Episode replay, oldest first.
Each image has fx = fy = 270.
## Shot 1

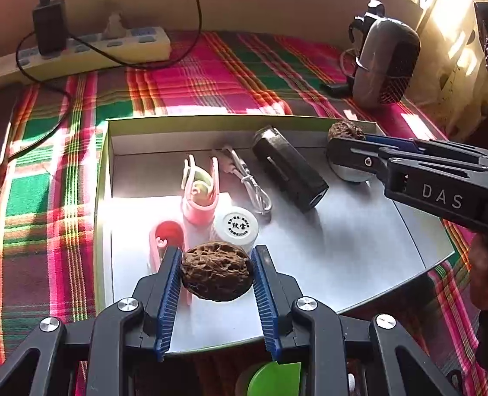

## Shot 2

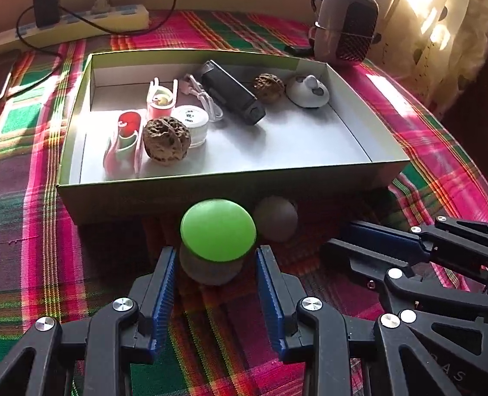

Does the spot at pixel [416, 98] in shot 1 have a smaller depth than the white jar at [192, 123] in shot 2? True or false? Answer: false
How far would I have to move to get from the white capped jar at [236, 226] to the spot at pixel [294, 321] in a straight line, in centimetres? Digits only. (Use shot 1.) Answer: 7.8
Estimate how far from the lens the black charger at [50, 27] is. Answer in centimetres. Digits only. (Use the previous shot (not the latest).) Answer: 20.3
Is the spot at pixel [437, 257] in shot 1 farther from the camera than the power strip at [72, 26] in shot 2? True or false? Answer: false
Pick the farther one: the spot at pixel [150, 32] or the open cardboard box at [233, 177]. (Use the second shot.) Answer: spot at pixel [150, 32]
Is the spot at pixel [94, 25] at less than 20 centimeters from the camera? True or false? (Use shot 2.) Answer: false
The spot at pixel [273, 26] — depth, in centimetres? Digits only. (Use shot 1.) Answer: 43.0
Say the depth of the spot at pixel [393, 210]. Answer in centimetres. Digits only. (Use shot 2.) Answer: 19.6
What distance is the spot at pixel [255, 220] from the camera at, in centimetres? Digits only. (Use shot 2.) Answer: 14.7
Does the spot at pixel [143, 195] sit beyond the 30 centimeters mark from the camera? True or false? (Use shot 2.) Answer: false
